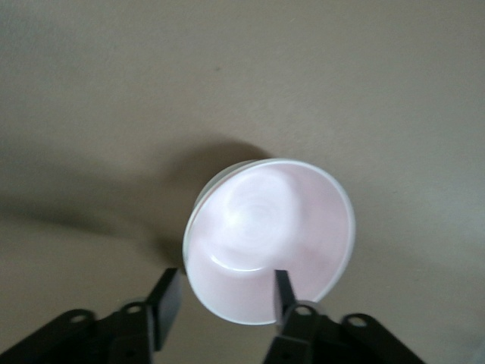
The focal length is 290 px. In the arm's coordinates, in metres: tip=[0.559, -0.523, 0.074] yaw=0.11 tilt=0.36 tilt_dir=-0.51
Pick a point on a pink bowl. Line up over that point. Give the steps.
Pink bowl: at (268, 241)
Spot straight below the gripper: (210, 254)
Offset right in the image ≈ 0.049 m
Offset up in the image ≈ -0.004 m
Image right, in the arm's axes = (cos(yaw), sin(yaw)) = (cos(0.11), sin(0.11)) = (0.994, 0.110)
Image up, in the arm's axes = (-sin(yaw), cos(yaw)) = (-0.110, 0.994)
Move = offset right × image right + offset up × image up = 0.049 × (0.994, 0.110) + (-0.004) × (-0.110, 0.994) = (0.049, 0.001) m
Goal = tip + move = (0.559, -0.523) + (0.049, 0.001) = (0.608, -0.522) m
Distance to move = √(0.049² + 0.001²) = 0.049 m
Lined up already (within 0.02 m)? 0.049 ≥ 0.02, so no
